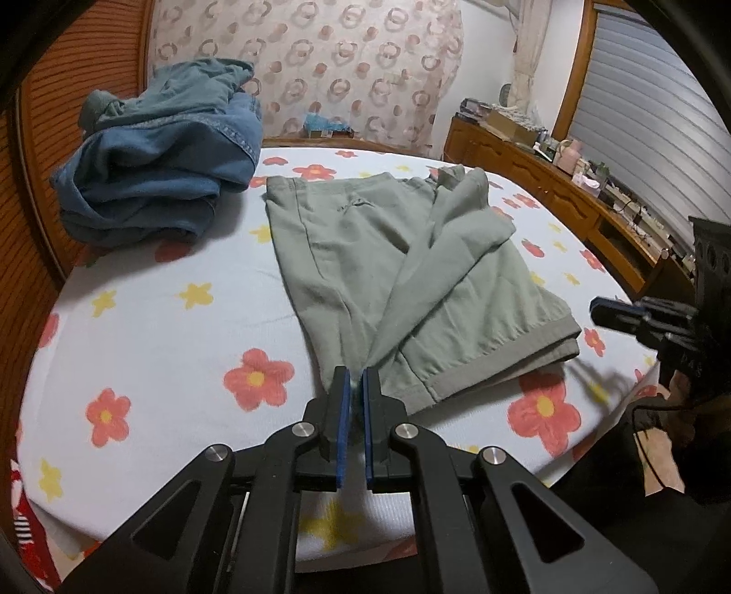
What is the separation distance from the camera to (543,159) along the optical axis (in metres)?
1.34

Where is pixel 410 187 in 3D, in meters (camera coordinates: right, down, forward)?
(0.060, -0.140, 0.303)

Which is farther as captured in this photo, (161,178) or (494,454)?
(161,178)

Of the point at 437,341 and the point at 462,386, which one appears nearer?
the point at 462,386

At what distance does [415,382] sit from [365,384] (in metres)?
0.04

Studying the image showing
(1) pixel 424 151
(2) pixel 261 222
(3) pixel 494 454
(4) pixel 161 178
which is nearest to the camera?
(3) pixel 494 454

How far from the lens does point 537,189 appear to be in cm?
127.9

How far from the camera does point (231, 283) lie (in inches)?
6.96

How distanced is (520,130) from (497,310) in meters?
1.90

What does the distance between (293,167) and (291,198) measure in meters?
0.11

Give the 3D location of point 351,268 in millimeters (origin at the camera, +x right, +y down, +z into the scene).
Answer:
(-5, -27, 194)

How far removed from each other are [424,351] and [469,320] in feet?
0.13

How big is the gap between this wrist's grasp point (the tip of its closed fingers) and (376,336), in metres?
0.04

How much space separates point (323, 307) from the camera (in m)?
0.17

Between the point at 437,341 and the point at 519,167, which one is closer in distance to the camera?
the point at 437,341

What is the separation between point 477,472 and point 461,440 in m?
0.08

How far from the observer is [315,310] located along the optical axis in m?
0.17

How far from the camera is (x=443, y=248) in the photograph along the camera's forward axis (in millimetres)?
203

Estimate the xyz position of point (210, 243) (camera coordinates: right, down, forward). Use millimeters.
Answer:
(-119, -52, 202)

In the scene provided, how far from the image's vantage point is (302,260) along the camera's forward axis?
0.20 m

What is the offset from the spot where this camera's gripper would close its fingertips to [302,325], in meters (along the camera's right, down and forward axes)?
(-0.033, -0.025, 0.034)

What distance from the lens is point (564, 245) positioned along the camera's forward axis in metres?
0.34

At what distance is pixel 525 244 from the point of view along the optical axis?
299mm

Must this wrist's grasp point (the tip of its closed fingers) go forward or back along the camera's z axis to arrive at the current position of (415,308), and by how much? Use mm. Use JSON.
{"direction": "forward", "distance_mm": 37}

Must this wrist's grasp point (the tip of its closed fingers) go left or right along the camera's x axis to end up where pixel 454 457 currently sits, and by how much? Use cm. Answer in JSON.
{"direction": "right", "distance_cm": 2.7}

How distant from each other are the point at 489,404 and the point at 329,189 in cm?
24.8

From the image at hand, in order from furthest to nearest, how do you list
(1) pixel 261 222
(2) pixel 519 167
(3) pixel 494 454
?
(2) pixel 519 167 → (1) pixel 261 222 → (3) pixel 494 454
